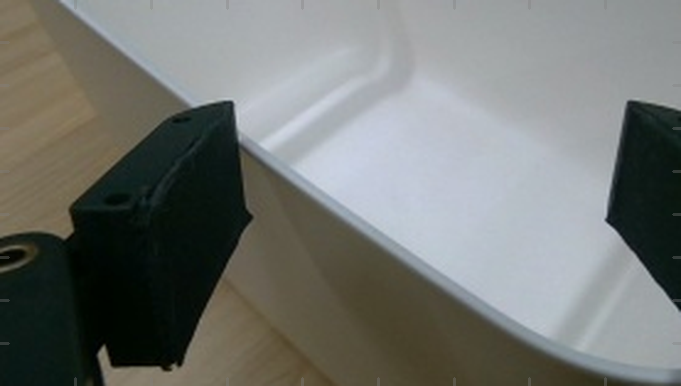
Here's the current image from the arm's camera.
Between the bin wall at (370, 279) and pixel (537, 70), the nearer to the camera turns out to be the bin wall at (370, 279).
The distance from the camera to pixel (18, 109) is 34.3 cm.
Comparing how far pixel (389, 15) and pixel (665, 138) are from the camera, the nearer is pixel (665, 138).
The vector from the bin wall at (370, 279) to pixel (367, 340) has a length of 4.1 cm.
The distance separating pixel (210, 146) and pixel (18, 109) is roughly 31.0 cm.
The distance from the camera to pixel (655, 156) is 8.6 cm.
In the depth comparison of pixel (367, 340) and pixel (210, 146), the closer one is pixel (210, 146).
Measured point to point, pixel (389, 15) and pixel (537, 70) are 9.8 cm apart.
